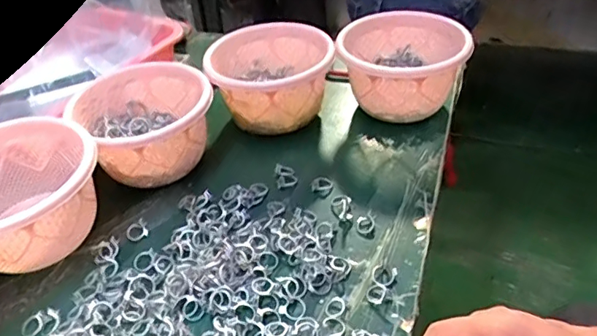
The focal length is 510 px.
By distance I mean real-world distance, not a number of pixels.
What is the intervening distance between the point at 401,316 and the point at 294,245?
109 mm

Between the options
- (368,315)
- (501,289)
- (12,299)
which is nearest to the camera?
(368,315)

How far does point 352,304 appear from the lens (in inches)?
16.14

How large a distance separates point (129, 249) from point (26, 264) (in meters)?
0.09

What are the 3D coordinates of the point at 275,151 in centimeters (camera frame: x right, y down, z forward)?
(-2.6, -1.9, 57.7)

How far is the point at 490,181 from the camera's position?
1370mm

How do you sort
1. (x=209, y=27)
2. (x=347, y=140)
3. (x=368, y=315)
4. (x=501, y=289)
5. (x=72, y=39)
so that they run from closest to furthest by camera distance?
1. (x=368, y=315)
2. (x=347, y=140)
3. (x=72, y=39)
4. (x=501, y=289)
5. (x=209, y=27)

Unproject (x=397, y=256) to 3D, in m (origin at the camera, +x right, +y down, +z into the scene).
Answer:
(0.086, 0.077, 0.439)

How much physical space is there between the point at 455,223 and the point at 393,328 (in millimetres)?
1141

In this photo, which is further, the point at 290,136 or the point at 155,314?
the point at 290,136

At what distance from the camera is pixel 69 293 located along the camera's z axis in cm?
44.0

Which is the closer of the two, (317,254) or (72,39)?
(317,254)

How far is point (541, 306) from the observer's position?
1243 mm

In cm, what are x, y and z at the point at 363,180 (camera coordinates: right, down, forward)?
(6.7, 1.3, 52.4)

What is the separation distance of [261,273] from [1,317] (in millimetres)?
224

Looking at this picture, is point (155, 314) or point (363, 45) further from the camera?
point (363, 45)

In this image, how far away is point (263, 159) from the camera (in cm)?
57.0

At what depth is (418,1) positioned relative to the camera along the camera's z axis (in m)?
1.03

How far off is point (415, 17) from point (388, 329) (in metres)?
0.37

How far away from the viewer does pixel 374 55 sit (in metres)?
0.61

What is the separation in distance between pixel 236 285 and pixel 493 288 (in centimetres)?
100.6

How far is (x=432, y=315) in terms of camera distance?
47.63 inches

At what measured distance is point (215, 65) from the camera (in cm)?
59.7
